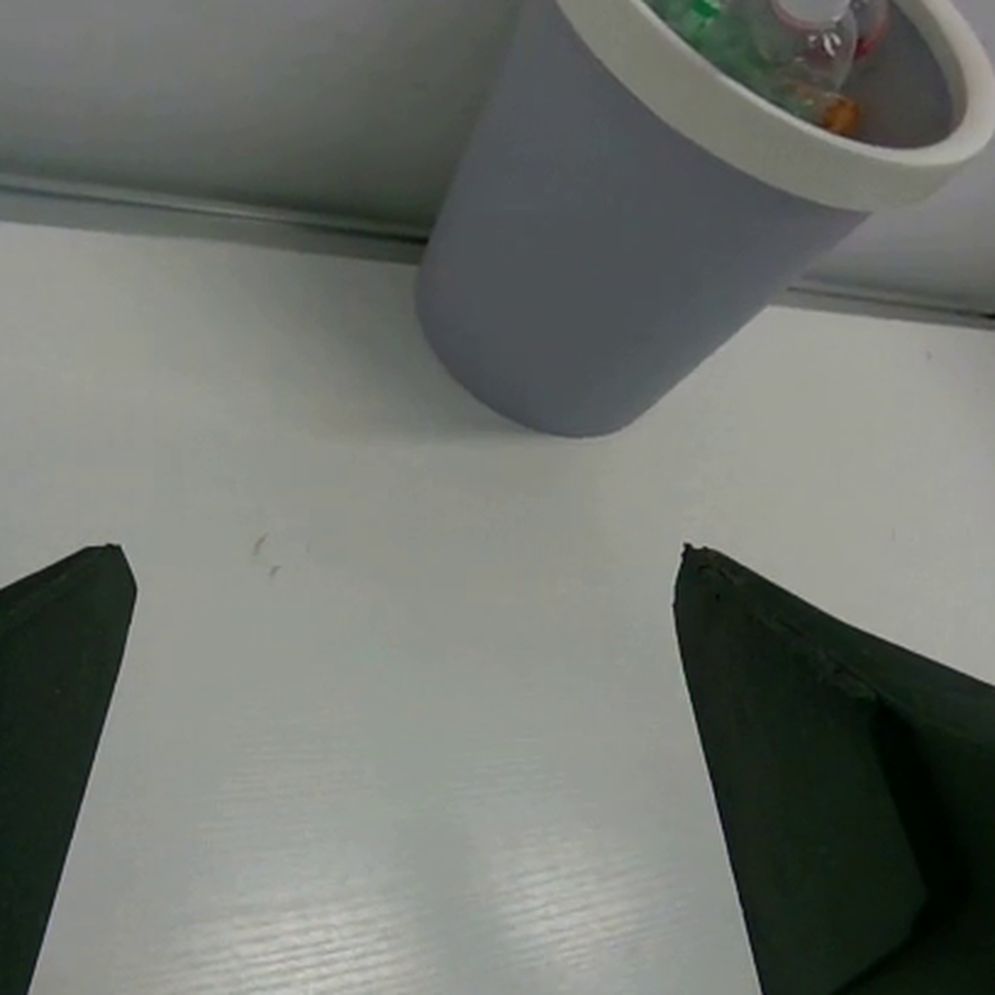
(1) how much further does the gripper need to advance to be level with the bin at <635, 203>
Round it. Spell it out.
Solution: thirty centimetres
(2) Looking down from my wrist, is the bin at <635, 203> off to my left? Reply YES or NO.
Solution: NO
